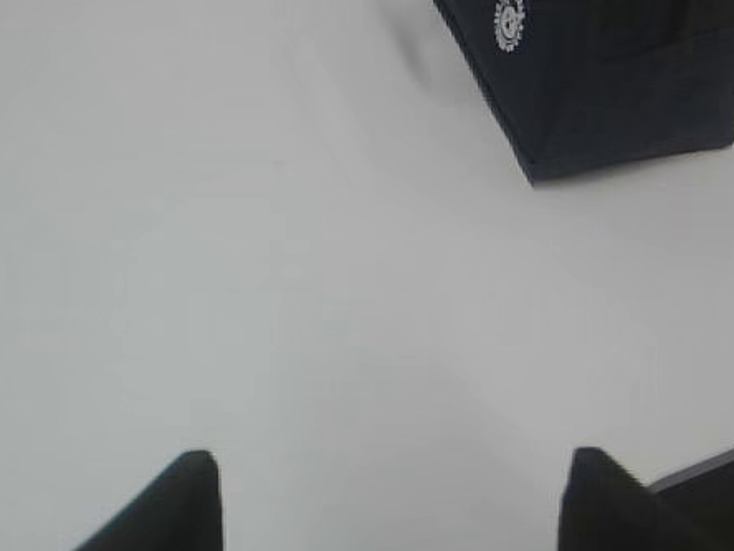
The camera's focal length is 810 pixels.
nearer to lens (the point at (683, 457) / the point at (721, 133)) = the point at (683, 457)
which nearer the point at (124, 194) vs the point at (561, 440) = the point at (561, 440)
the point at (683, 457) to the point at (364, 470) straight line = 13.7 cm
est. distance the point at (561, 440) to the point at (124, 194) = 28.5 cm
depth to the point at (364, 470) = 35.5 cm
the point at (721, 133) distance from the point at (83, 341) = 34.4 cm
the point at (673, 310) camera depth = 39.1 cm
